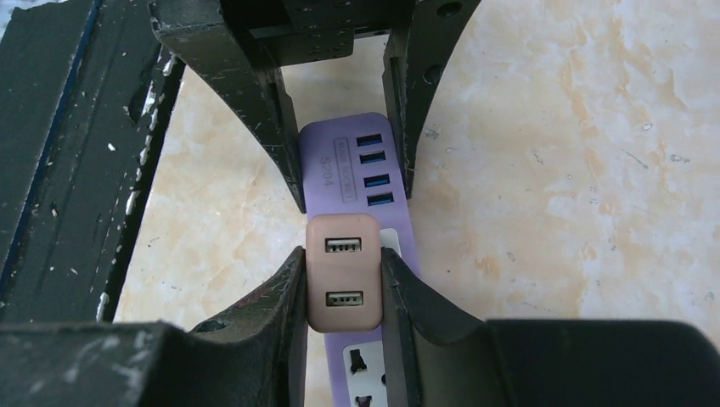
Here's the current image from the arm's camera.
[request] What's the actual width across the plug located at (343, 235)? [meters]
[reply] 0.024 meters
[request] The plug located at (343, 235): how long? [meters]
[reply] 0.038 meters
[request] Depth estimate for the plug located at (343, 235), please. [meters]
[reply] 0.124 meters
